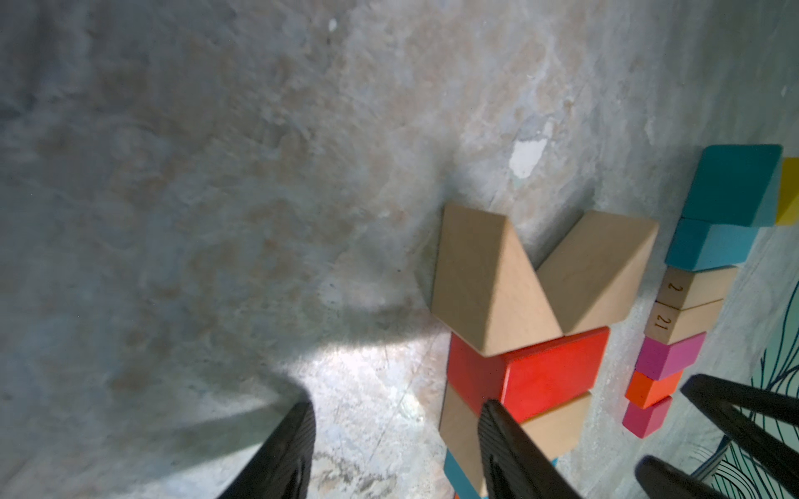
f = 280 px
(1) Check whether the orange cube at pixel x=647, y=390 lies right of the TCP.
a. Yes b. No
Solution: a
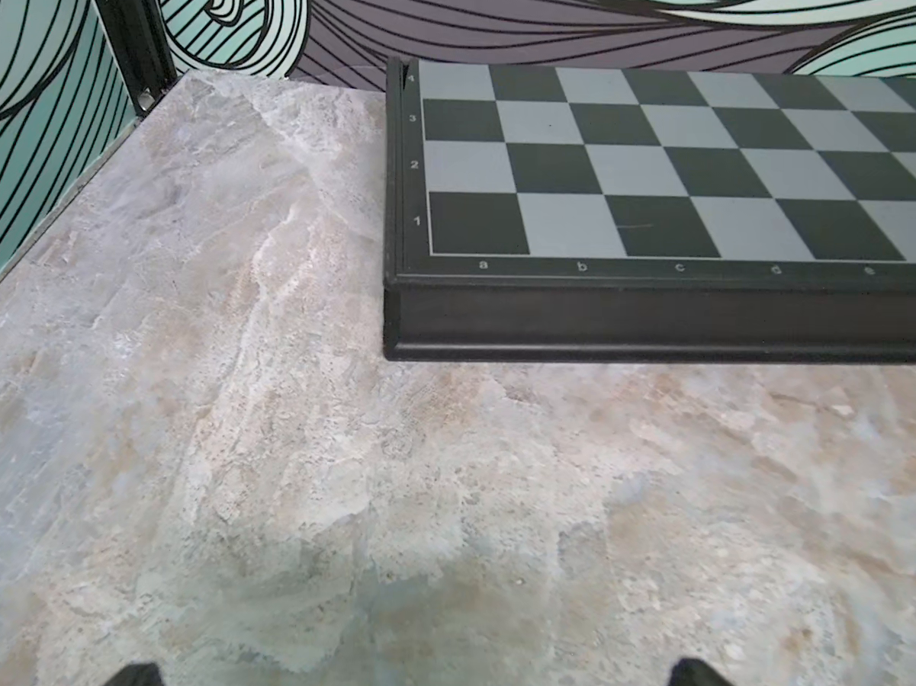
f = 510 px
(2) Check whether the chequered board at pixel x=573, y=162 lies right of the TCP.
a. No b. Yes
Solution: b
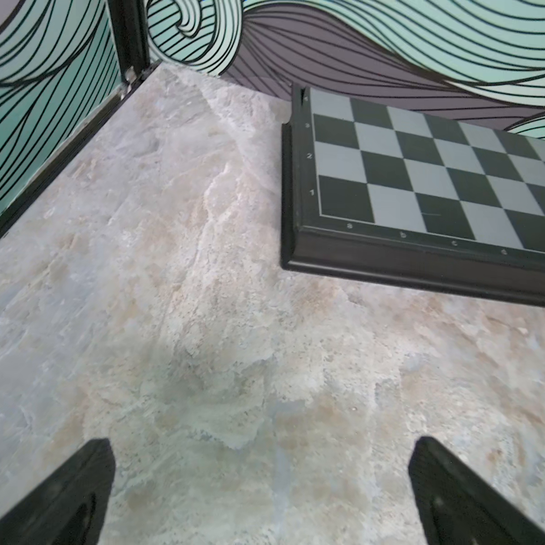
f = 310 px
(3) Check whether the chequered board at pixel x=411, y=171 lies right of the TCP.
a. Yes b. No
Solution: a
